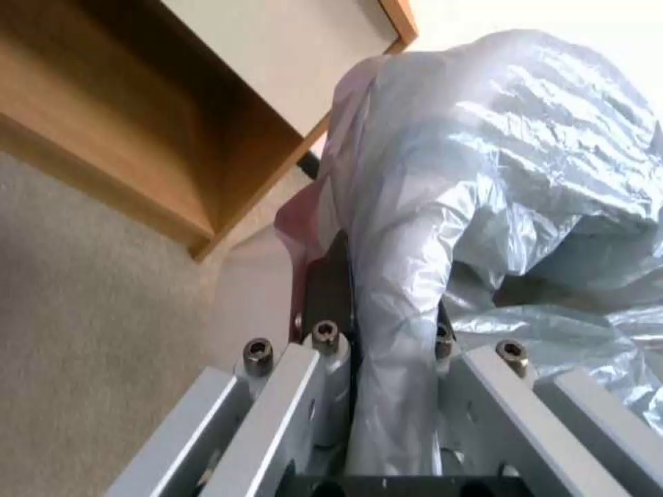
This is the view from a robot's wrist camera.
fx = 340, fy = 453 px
Query: Do you think the point at (231, 134) or the point at (115, 345) is closer to the camera?
Result: The point at (115, 345).
Query: Depth reading at the point at (481, 22)? No need to be exact.
Result: Roughly 74 centimetres.
Query: Give me the range from the camera to the point at (89, 220). No need to be exact.
Result: Roughly 46 centimetres.
Query: Estimate the distance from the camera to the point at (101, 268). No need to be exact.
Result: Roughly 46 centimetres.
Query: Depth reading at the point at (85, 219)? No need to be exact.
Result: Roughly 46 centimetres.
Query: distance camera the point at (112, 226)
No need to be exact.
Result: Roughly 49 centimetres.
Query: Compute the norm of the vector from the point at (101, 268) to the point at (85, 219). No need to be exact.
Result: Roughly 6 centimetres.
